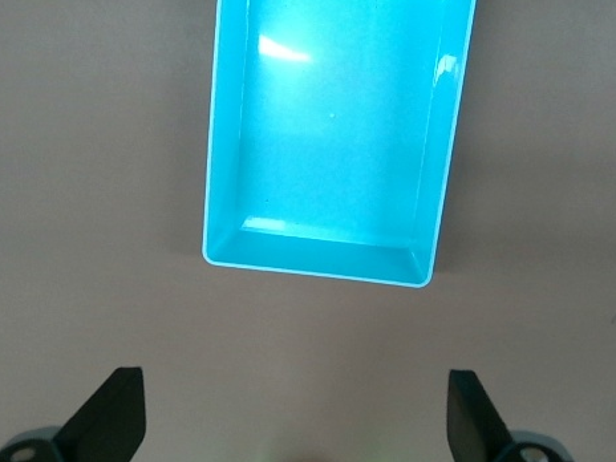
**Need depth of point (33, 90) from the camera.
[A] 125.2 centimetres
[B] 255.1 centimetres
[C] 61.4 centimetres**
[C] 61.4 centimetres

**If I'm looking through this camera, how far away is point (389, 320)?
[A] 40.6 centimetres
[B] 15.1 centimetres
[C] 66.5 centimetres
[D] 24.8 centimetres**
[C] 66.5 centimetres

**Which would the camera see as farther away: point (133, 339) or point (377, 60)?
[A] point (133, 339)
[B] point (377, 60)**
[A] point (133, 339)

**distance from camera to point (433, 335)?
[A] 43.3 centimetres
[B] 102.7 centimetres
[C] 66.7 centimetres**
[C] 66.7 centimetres

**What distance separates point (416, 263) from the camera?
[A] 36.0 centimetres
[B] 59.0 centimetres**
[B] 59.0 centimetres

